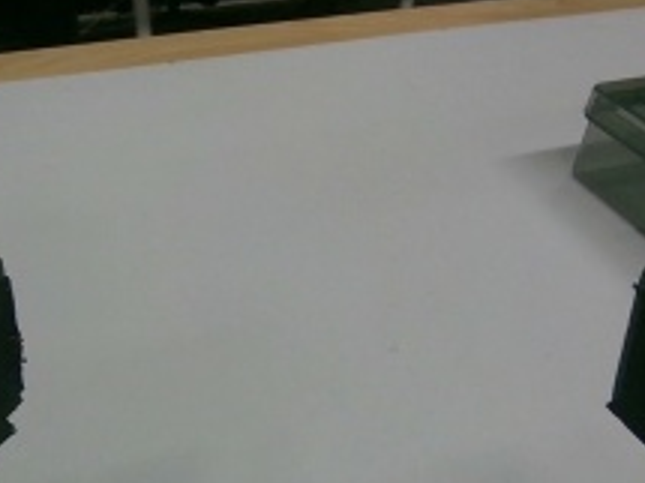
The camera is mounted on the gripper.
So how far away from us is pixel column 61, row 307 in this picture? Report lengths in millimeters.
approx. 242 mm
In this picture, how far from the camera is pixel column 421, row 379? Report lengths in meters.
approx. 0.231 m
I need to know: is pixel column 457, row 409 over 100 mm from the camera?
yes
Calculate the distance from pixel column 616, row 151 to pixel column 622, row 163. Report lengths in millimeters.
approx. 6 mm
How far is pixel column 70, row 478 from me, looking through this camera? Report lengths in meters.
approx. 0.188 m
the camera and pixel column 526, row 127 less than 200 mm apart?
no
